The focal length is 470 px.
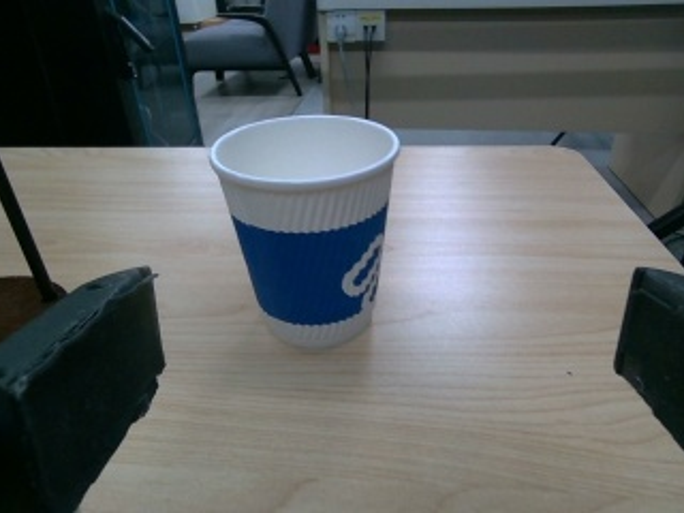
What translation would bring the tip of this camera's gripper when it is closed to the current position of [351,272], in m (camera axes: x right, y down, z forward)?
(-0.006, 0.000, 0.086)

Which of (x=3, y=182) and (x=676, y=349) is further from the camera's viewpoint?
(x=3, y=182)

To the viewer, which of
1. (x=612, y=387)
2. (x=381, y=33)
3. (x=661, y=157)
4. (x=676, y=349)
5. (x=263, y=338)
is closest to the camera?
(x=676, y=349)

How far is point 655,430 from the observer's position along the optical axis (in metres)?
0.178

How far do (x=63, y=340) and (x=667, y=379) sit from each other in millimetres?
91

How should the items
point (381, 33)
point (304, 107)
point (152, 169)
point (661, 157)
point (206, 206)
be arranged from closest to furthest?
point (206, 206) < point (152, 169) < point (381, 33) < point (661, 157) < point (304, 107)

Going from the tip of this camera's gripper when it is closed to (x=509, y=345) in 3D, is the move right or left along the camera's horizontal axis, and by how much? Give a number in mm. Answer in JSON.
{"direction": "right", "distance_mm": 69}

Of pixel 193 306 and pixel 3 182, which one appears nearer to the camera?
pixel 3 182

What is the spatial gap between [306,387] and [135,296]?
0.135 meters

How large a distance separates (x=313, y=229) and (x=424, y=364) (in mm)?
84

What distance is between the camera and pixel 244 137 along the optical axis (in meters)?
0.214

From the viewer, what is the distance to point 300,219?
17.4 cm

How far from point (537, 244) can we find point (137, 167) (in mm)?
348

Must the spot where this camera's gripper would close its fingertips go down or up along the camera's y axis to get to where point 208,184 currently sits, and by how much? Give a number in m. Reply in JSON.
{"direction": "up", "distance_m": 0.066}

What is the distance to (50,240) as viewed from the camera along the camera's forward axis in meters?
0.321

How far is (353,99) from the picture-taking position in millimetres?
1473

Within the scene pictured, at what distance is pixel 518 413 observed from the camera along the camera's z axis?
0.187 metres

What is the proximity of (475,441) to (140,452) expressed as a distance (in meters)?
0.129

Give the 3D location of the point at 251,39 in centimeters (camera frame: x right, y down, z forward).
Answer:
(-58.9, -140.9, 301.4)

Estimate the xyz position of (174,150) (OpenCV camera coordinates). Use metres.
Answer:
(-0.166, -0.105, 0.461)

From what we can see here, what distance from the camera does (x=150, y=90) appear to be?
1.631 metres

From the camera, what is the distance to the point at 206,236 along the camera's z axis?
0.318 m

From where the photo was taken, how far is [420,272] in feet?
0.893

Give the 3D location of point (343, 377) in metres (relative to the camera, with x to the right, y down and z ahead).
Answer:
(0.001, 0.054, 0.208)

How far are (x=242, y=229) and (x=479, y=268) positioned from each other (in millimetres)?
149

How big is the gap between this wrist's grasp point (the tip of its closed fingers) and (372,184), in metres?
0.074

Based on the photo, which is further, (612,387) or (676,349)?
(612,387)
